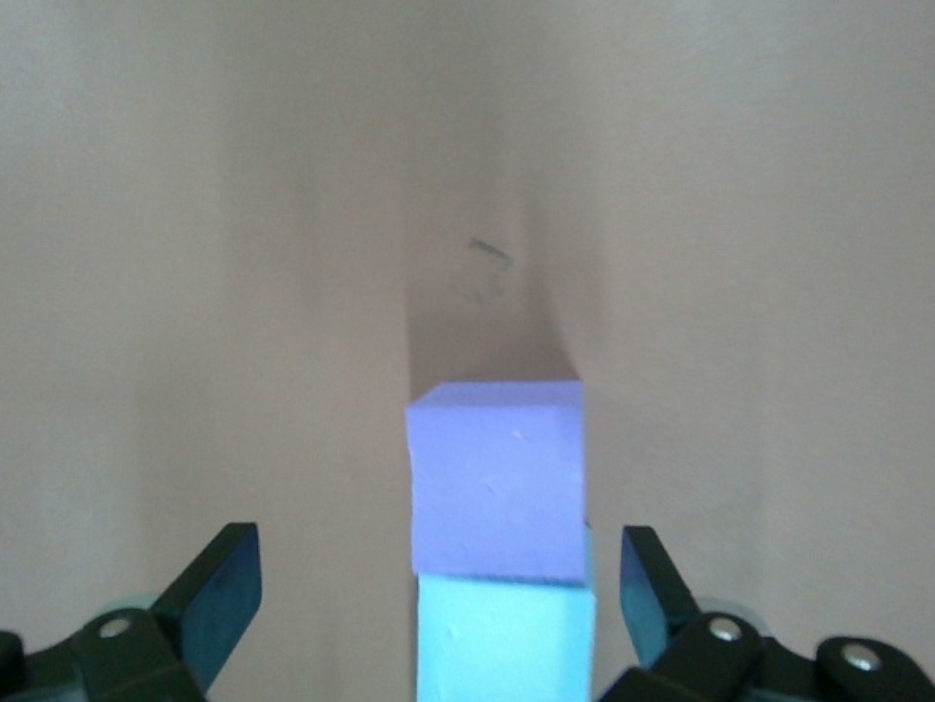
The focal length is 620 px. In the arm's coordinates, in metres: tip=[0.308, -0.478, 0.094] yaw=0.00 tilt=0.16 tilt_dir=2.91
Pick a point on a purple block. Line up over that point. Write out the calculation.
Purple block: at (496, 447)
Where the gripper would land: (468, 505)
Error right in the image ≈ 0.010 m
Error up in the image ≈ 0.020 m
Image right, in the arm's axes = (cos(yaw), sin(yaw)) = (cos(0.00), sin(0.00)) = (1.000, 0.000)
Image up, in the arm's axes = (-sin(yaw), cos(yaw)) = (0.000, 1.000)
Move = error right × image right + error up × image up = 0.010 × (1.000, 0.000) + 0.020 × (0.000, 1.000) = (0.010, 0.020) m
Target = tip + move = (0.308, -0.478) + (0.010, 0.020) = (0.318, -0.458) m
Length of the move = √(0.010² + 0.020²) = 0.022 m
Already lined up (within 0.02 m)? 0.022 ≥ 0.02, so no
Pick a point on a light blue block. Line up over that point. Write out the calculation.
Light blue block: at (496, 639)
Where the gripper would land: (468, 505)
Error right in the image ≈ 0.009 m
Error up in the image ≈ -0.046 m
Image right, in the arm's axes = (cos(yaw), sin(yaw)) = (cos(0.00), sin(0.00)) = (1.000, 0.000)
Image up, in the arm's axes = (-sin(yaw), cos(yaw)) = (0.000, 1.000)
Move = error right × image right + error up × image up = 0.009 × (1.000, 0.000) + (-0.046) × (0.000, 1.000) = (0.009, -0.046) m
Target = tip + move = (0.308, -0.478) + (0.009, -0.046) = (0.317, -0.524) m
Length of the move = √(0.009² + (-0.046)²) = 0.047 m
Already lined up (within 0.02 m)? 0.047 ≥ 0.02, so no
